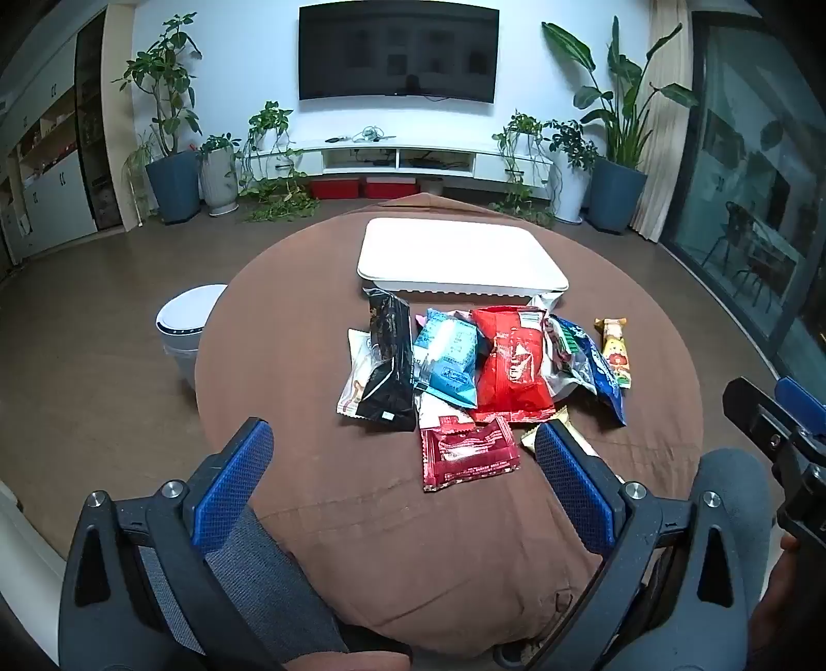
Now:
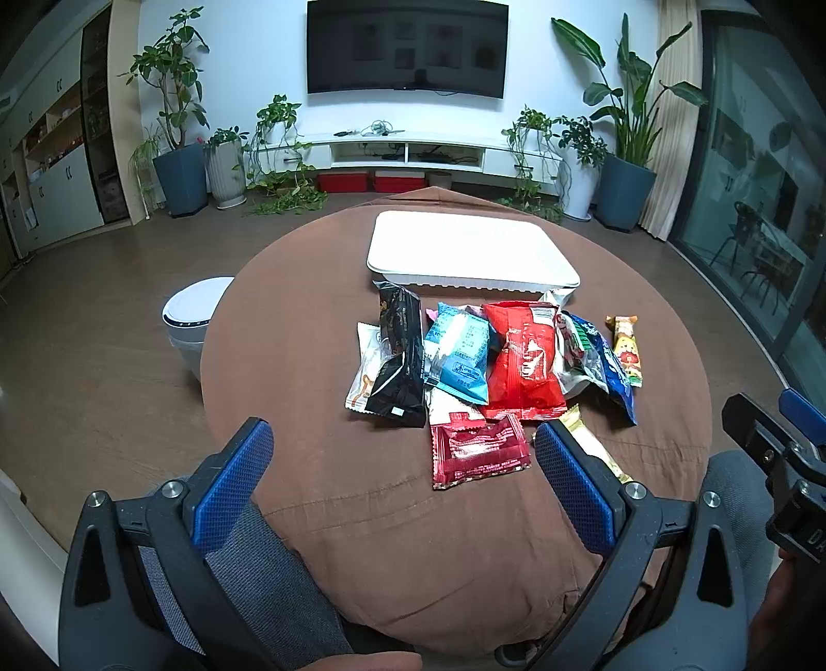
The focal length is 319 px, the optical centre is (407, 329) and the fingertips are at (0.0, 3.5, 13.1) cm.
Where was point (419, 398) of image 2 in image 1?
[409, 402]
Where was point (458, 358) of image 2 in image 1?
[446, 363]
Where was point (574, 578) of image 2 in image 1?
[566, 577]
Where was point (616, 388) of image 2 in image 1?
[605, 390]
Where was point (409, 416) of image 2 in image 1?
[399, 420]
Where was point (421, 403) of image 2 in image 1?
[411, 408]
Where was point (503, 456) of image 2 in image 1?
[492, 458]
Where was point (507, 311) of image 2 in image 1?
[496, 316]
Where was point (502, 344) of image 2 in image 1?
[490, 348]
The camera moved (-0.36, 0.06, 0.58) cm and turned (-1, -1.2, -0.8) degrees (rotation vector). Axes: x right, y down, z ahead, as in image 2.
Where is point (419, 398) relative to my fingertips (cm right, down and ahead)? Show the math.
In image 1: (409, 402)
Lens distortion: small
Without the rotation = (409, 402) rotated by (1, 1.2, 0.8) degrees = (415, 396)
Disparity in x = 415 - 419 = -4 px, too small to triangulate
Depth by eye ~ 25.7 cm
Right of the camera = (x - centre x) * depth / focal length = (419 - 407) * 25.7 / 319 = 1.0 cm
Down from the camera = (y - centre y) * depth / focal length = (398 - 329) * 25.7 / 319 = 5.6 cm
Offset = (right, down, depth) - fingertips = (1.0, 5.6, 25.7) - (0.0, 3.5, 13.1) = (1.0, 2.1, 12.6) cm
Between the fingers? no
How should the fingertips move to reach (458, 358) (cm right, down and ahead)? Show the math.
In image 1: (446, 363)
Lens distortion: small
Without the rotation = (446, 363) rotated by (1, 1.2, 0.8) degrees = (452, 358)
Disparity in x = 452 - 458 = -6 px, too small to triangulate
Depth by eye ~ 27.6 cm
Right of the camera = (x - centre x) * depth / focal length = (458 - 407) * 27.6 / 319 = 4.4 cm
Down from the camera = (y - centre y) * depth / focal length = (358 - 329) * 27.6 / 319 = 2.5 cm
Offset = (right, down, depth) - fingertips = (4.4, 2.5, 27.6) - (0.0, 3.5, 13.1) = (4.4, -1.0, 14.5) cm
Between the fingers? no
